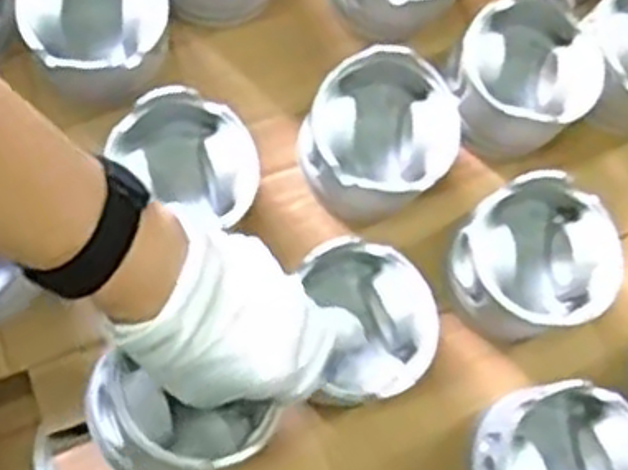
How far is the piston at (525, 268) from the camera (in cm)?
66.4
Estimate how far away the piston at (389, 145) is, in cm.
68.1
